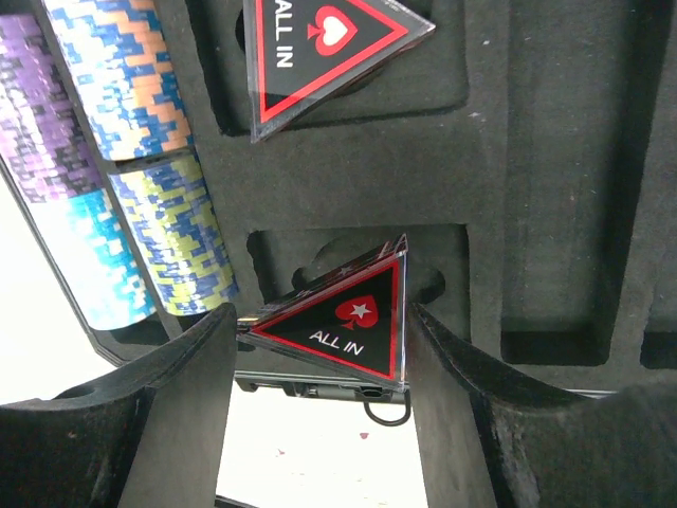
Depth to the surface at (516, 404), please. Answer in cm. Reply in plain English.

The distance from the camera to the surface at (516, 404) is 5.3 cm.

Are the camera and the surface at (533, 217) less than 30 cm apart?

Yep

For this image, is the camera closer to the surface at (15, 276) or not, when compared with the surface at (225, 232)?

Nope

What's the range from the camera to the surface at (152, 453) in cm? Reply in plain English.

The image puts the surface at (152, 453) at a depth of 7.2 cm.

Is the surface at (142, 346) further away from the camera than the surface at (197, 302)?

Yep

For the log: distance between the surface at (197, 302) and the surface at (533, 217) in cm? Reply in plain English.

The surface at (533, 217) lies at a distance from the surface at (197, 302) of about 14.5 cm.

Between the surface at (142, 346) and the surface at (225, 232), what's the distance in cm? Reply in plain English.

The real-world distance between the surface at (142, 346) and the surface at (225, 232) is approximately 10.4 cm.

